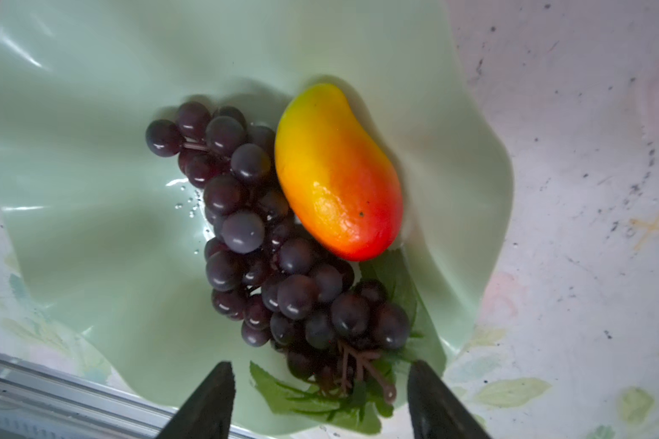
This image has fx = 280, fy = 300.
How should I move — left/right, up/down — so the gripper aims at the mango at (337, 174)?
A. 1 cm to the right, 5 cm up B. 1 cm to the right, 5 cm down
A

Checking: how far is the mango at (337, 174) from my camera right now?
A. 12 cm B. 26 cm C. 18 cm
A

